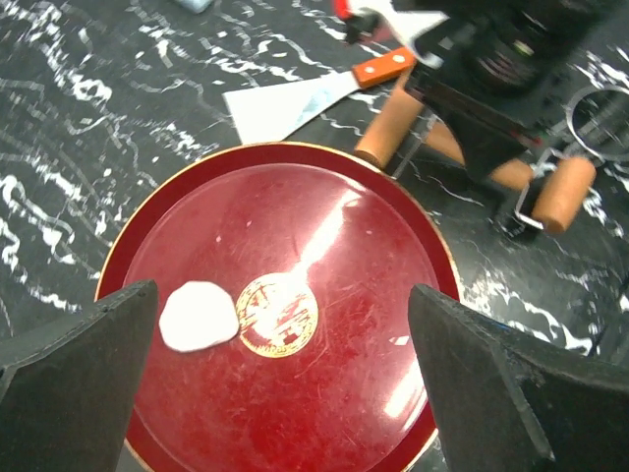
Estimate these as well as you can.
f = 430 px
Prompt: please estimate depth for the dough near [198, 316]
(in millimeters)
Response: 349 millimeters

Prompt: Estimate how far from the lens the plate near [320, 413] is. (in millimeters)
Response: 339 millimeters

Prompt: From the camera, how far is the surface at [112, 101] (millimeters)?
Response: 423 millimeters

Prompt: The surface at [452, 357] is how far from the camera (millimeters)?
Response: 111 millimeters

